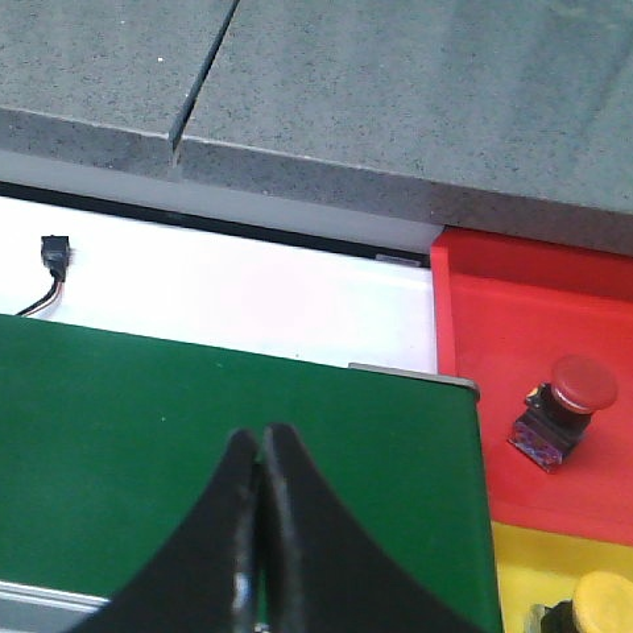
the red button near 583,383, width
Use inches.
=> 1.5 in.
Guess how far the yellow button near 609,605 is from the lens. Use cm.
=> 29.9 cm.
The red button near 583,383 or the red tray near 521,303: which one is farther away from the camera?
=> The red tray.
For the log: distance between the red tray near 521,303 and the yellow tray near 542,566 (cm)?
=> 22.0 cm.
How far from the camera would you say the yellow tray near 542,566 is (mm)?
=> 380 mm.
